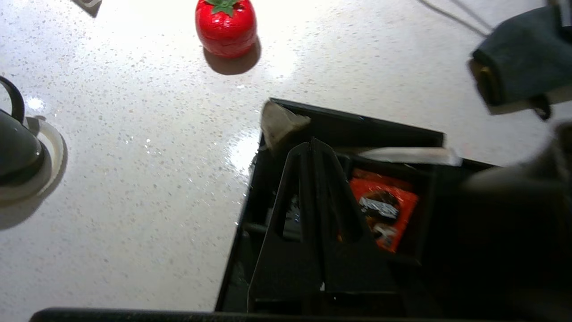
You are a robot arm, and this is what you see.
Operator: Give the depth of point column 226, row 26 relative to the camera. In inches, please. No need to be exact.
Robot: The camera is 13 in from point column 226, row 26.
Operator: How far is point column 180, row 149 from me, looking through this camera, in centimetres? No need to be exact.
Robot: That's 34 cm.
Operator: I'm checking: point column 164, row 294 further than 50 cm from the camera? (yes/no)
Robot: No.
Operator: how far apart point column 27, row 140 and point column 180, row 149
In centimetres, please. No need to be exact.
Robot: Looks like 15 cm.
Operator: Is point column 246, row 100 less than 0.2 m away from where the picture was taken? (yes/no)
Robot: No.
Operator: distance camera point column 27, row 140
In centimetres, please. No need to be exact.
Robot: Approximately 30 cm.
